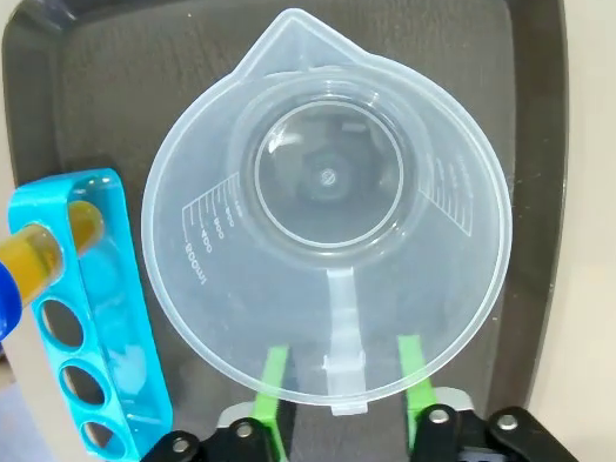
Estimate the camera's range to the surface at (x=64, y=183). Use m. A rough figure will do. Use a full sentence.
Measured from the camera, the surface at (x=64, y=183) is 0.17 m away.
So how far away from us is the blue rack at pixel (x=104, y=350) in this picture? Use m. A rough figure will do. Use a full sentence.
Looking through the camera, the blue rack at pixel (x=104, y=350) is about 0.19 m away.
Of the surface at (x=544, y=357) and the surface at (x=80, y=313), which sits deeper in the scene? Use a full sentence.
Between the surface at (x=544, y=357) and the surface at (x=80, y=313), the object deeper in the scene is the surface at (x=544, y=357).
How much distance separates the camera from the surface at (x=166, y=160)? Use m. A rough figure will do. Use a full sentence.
Looking through the camera, the surface at (x=166, y=160) is about 0.10 m away.
